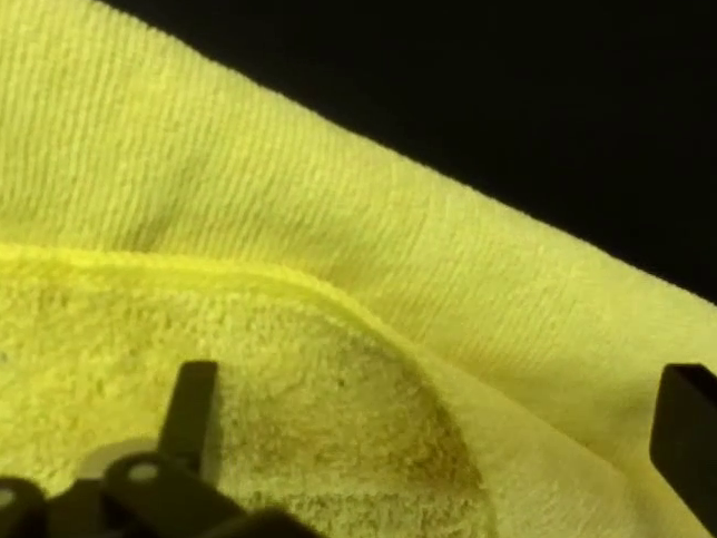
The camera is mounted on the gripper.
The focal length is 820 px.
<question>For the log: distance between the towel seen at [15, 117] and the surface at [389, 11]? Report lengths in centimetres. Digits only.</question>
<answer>7.1</answer>
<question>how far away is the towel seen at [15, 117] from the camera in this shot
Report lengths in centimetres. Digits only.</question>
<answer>13.7</answer>
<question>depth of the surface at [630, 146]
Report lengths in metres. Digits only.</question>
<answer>0.179</answer>
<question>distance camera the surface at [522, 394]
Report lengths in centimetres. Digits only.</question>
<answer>18.6</answer>
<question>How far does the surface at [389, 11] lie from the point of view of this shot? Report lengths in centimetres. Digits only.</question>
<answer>15.7</answer>
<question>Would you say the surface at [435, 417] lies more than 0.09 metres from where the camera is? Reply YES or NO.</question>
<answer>YES</answer>
